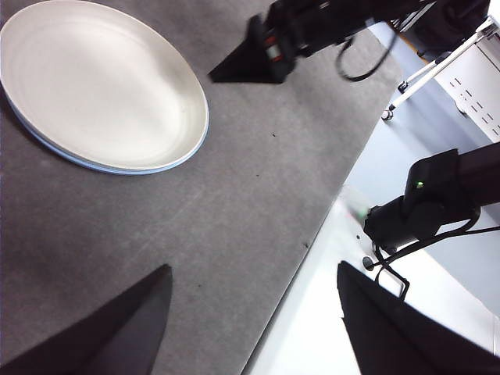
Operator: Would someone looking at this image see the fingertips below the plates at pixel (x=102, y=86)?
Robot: Yes.
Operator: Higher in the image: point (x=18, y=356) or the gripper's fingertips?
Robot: The gripper's fingertips are higher in the image.
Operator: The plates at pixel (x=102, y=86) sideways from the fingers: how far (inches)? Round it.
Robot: Maybe 6 in to the left.
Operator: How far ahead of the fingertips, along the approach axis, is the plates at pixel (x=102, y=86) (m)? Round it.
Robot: 0.28 m forward.
